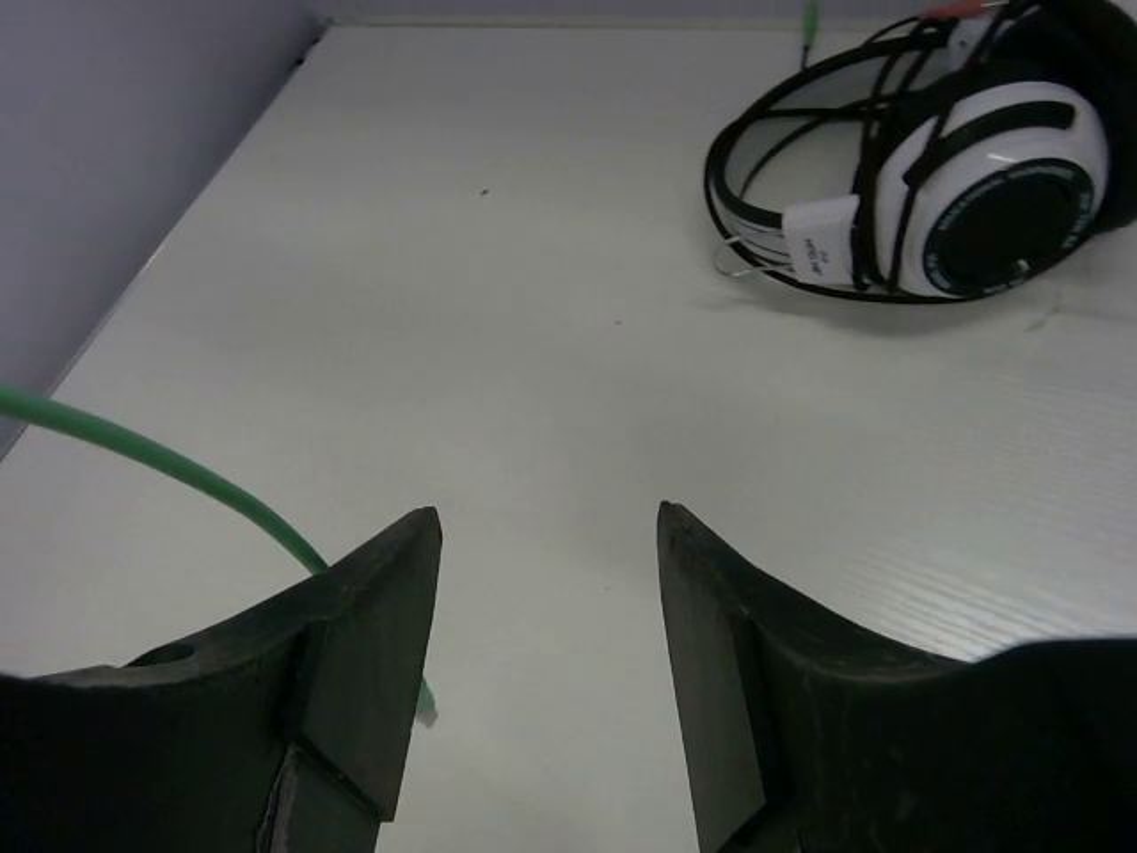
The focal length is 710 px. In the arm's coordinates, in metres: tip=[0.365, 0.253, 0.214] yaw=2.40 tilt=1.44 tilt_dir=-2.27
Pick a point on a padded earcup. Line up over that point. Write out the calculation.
Padded earcup: pixel (1084, 39)
Where the gripper would land: (709, 692)
Error right in the picture ≈ 0.187 m
Error up in the picture ≈ 0.203 m
Picture right, in the arm's axes = (cos(yaw), sin(yaw)) = (cos(2.40), sin(2.40)) = (-0.737, 0.675)
Picture up, in the arm's axes = (-sin(yaw), cos(yaw)) = (-0.675, -0.737)
Move = error right × picture right + error up × picture up = 0.187 × (-0.737, 0.675) + 0.203 × (-0.675, -0.737) = (-0.275, -0.023) m
Goal = tip + move = (0.365, 0.253) + (-0.275, -0.023) = (0.090, 0.230) m
Distance to move = √((-0.275)² + (-0.023)²) = 0.276 m
Lined up to begin with (within 0.02 m)? 0.276 ≥ 0.02, so no
